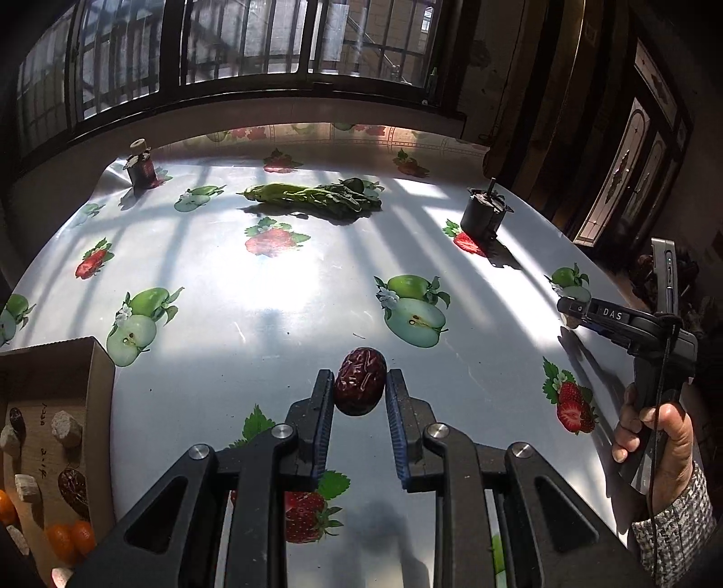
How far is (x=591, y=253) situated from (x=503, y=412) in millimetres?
3110

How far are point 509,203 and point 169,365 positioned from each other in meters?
0.587

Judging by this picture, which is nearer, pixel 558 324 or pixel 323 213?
pixel 558 324

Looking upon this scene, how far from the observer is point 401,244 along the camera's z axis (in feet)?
1.071

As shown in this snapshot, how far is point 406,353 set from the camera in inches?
8.69

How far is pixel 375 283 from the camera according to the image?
272 millimetres

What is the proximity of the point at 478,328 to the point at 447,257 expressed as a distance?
0.109 meters

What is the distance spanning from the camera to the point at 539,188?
1.026 metres

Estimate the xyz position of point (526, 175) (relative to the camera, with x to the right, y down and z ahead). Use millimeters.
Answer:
(783, -607, 1032)

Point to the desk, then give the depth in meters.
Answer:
[270,298], 0.239 meters

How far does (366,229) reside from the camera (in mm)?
338

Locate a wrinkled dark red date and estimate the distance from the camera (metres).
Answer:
[360, 381], 0.113 metres

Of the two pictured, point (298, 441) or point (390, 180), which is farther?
point (390, 180)

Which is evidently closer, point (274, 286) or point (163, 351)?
point (163, 351)

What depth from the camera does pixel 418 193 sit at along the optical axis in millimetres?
450

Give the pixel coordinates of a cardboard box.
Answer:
[97,362]

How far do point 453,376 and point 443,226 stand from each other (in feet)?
0.798

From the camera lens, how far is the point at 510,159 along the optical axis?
111.0cm

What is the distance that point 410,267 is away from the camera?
30.0cm

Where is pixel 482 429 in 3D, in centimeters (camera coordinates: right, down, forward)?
(9.2, 9.4, 18.0)
